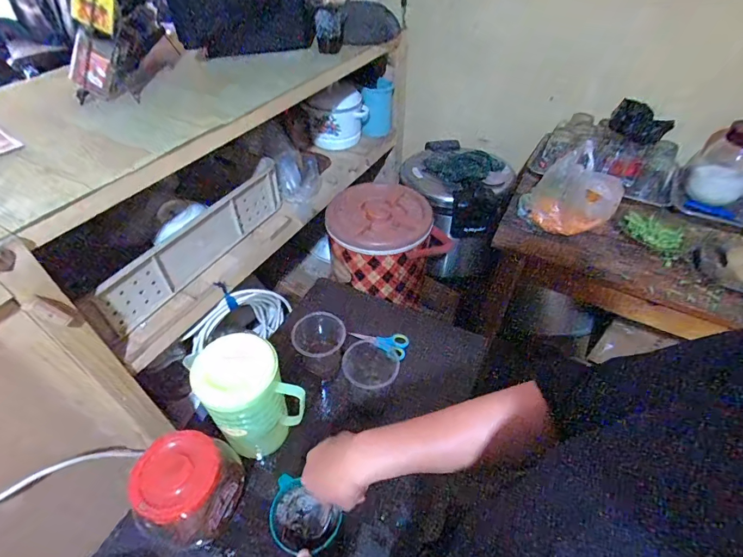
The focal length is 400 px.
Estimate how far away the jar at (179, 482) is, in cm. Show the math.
Endpoints: (184, 429), (184, 550)
Physical span: about 15.9 cm
Apparent span = 550 - 429 = 121 px
Distance = focal length * physical span / apparent span = 400 * 15.9 / 121 = 52.6 cm
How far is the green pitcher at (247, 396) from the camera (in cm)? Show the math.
Endpoints: (209, 343), (282, 444)
Physical span: about 18.4 cm
Apparent span = sqrt((282 - 209)^2 + (444 - 343)^2) = 125 px
Distance = focal length * physical span / apparent span = 400 * 18.4 / 125 = 58.9 cm
